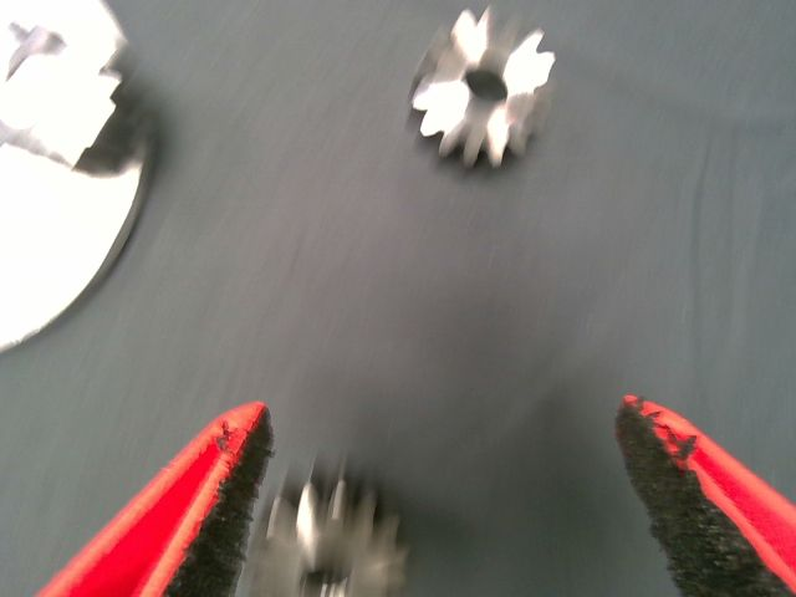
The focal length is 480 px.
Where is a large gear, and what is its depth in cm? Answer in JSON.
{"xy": [479, 81], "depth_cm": 15.7}
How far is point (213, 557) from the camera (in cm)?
6.9
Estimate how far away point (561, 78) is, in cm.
16.5
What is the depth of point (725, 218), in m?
0.17
